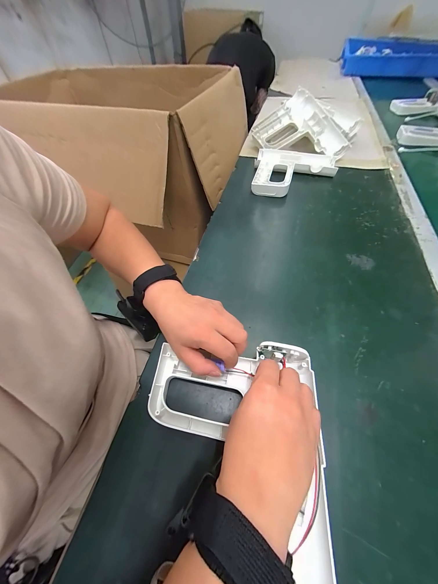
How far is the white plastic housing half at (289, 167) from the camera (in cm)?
50.4
